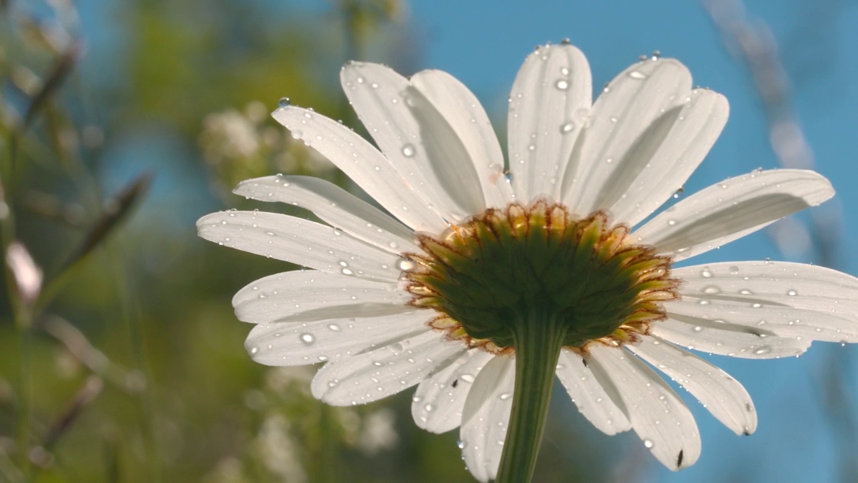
- Next: overall length of the flower disc floret.
- 0.019 m end to end.
- From the camera, how far is the white petal located at column 297, row 242?
- The white petal located at column 297, row 242 sits about 0.094 m away.
- What's the spatial distance between the green stem located at column 531, row 393 and the white petal located at column 297, row 242?
- I'd say 0.022 m.
